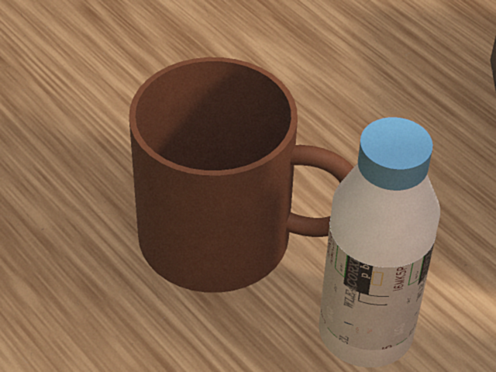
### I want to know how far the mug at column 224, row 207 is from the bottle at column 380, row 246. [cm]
8.4

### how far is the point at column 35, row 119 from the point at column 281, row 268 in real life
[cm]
17.6

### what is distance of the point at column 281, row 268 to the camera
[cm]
61.2

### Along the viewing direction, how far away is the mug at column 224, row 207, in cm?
55.3

